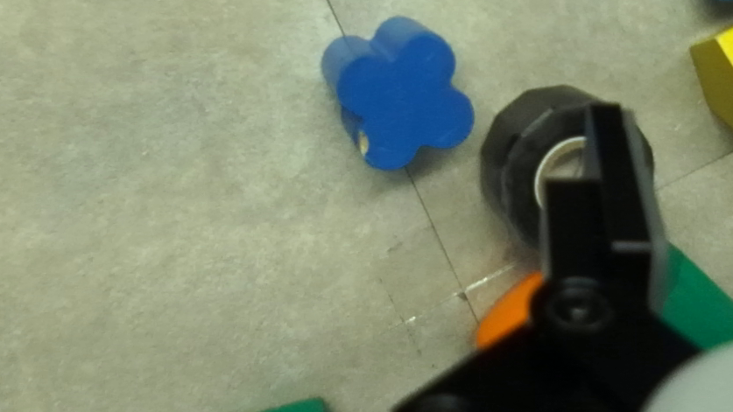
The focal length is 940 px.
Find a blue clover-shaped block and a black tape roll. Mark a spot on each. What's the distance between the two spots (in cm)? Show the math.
Blue clover-shaped block: at (408, 112), depth ≈ 28.2 cm
Black tape roll: at (542, 119), depth ≈ 30.9 cm
Difference in the image plane ≈ 4.2 cm
Depth difference = 30.9 − 28.2 = 2.7 cm
Total distance = √(difference in the image plane² + depth difference²) = √(4.2² + 2.7²) = 5.0 cm
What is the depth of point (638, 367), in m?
0.10
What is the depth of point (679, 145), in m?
0.36
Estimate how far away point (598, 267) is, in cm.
11.4
